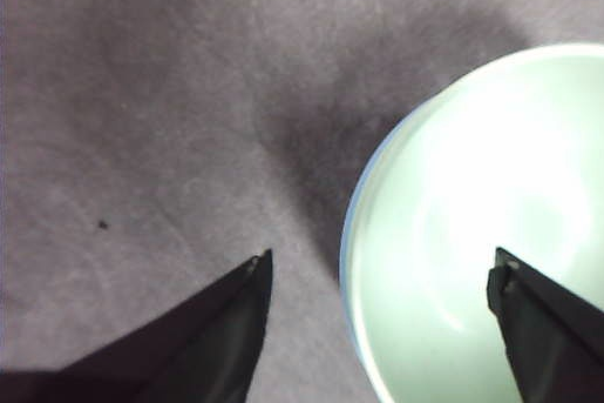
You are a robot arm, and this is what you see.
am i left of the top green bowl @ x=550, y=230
Yes
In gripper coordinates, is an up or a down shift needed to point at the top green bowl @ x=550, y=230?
Down
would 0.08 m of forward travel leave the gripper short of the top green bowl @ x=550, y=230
Yes
